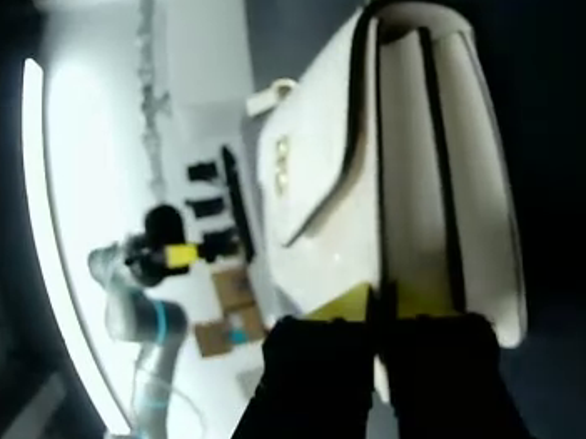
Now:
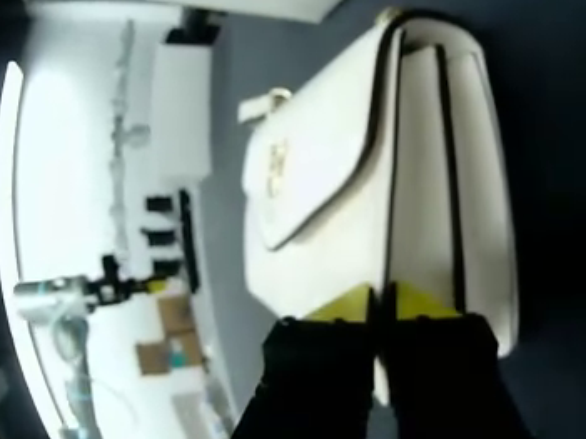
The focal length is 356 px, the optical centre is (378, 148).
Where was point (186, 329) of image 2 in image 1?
[245, 303]
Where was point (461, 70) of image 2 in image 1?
moved
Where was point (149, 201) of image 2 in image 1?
[191, 170]
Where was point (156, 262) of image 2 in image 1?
[205, 235]
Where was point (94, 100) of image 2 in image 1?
[119, 81]
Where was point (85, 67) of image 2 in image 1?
[107, 47]
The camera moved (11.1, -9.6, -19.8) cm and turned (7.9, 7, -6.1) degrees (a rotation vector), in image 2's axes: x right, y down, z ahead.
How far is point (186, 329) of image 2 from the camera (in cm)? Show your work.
In image 1: (245, 303)
Lens distortion: too large to triangulate
Depth ≈ 236.6 cm
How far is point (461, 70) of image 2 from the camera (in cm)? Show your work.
In image 1: it moved, so can't triangulate
Depth ≈ 14.1 cm
